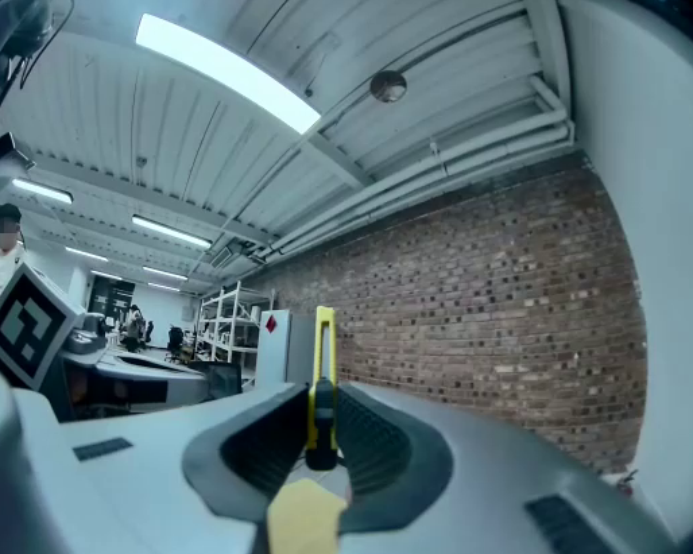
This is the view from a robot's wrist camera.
distance from camera to the spot at x=290, y=186 (m) = 2.08
lens-to-spot at x=503, y=210 distance (m) = 1.30
camera-to-spot at x=285, y=305 distance (m) = 2.81
the spot at x=250, y=355 depth (m) = 3.14
the spot at x=430, y=178 vs the spot at x=475, y=158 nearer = spot at x=475, y=158
line length the spot at x=250, y=355 to the spot at x=285, y=305 (m) = 1.26
distance from camera to the spot at x=320, y=287 (m) = 2.41
